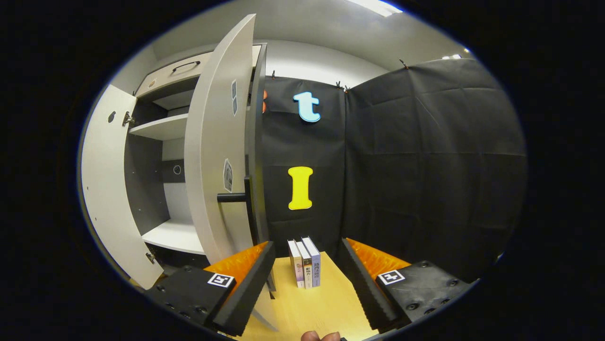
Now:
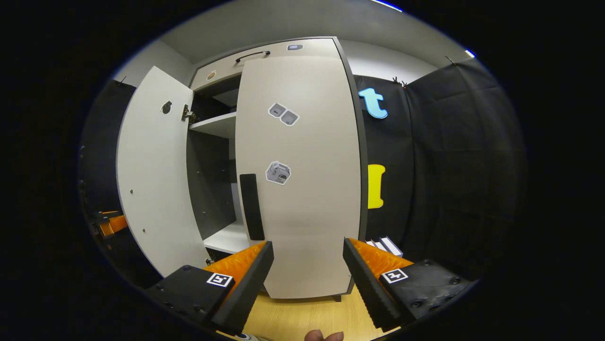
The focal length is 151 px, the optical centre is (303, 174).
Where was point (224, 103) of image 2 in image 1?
[162, 106]
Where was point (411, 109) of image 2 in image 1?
[348, 113]
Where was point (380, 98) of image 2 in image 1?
[315, 102]
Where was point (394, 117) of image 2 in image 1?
[328, 120]
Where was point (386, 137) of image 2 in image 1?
[316, 140]
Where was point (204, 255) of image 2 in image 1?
[145, 249]
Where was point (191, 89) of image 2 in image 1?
[135, 96]
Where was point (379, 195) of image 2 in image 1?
[306, 196]
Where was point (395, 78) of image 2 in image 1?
[338, 83]
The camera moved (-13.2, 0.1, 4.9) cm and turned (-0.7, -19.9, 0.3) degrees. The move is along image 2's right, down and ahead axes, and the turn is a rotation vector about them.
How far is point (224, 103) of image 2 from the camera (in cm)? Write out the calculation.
Match in image 1: (162, 106)
Lens distortion: too large to triangulate
Depth by eye: about 56.1 cm
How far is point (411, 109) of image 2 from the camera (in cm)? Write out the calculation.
Match in image 1: (348, 113)
Lens distortion: too large to triangulate
Depth by eye: about 87.0 cm
